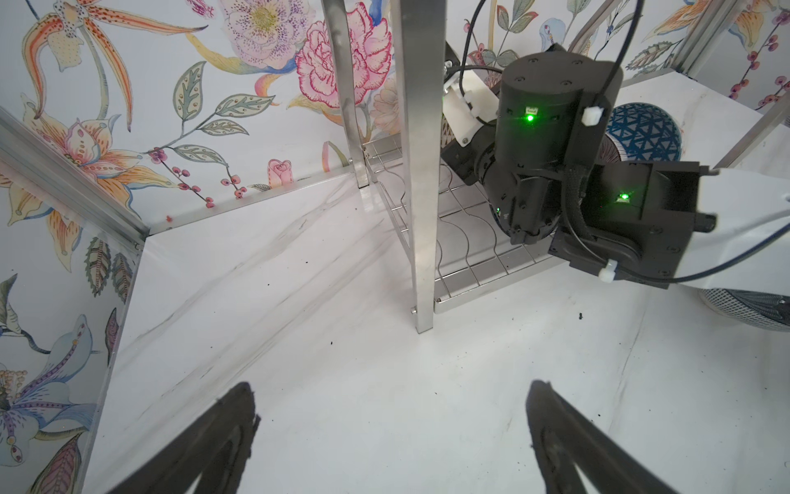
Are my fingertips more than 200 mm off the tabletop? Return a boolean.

True.

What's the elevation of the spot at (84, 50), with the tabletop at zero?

236 mm.

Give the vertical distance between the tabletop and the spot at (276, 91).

138 mm.

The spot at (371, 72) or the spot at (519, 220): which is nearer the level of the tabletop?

The spot at (371, 72).

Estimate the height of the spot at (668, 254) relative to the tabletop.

174 mm.

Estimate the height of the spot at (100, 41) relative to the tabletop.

240 mm.

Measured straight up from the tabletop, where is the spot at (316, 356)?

0 mm.

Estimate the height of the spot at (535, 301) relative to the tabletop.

0 mm.

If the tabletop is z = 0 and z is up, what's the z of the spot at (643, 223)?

187 mm.

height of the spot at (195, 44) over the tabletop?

215 mm.

